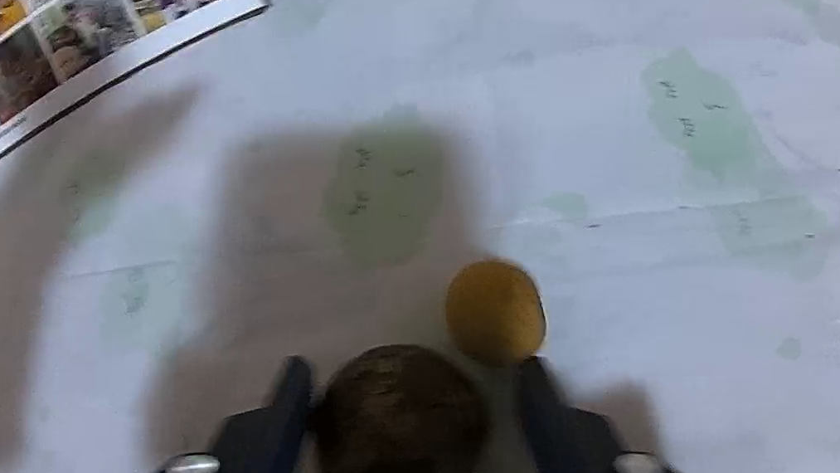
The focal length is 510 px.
The dark brown round fruit seen at (400, 430) appears at a camera distance of 4.0 inches.
From the image, the width of the yellow-brown fruit seen at (494, 311) is estimated at 1.0 inches.
